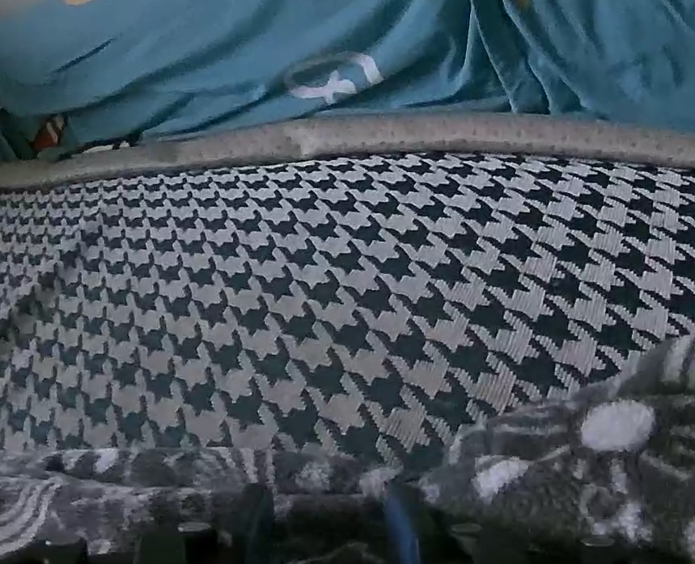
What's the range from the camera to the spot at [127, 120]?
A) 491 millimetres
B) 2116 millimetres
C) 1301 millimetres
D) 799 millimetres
A)
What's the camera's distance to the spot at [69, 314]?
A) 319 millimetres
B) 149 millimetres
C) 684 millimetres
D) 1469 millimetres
A)
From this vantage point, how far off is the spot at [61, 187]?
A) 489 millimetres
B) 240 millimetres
A)
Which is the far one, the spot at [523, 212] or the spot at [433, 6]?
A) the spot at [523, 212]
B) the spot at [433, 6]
B)
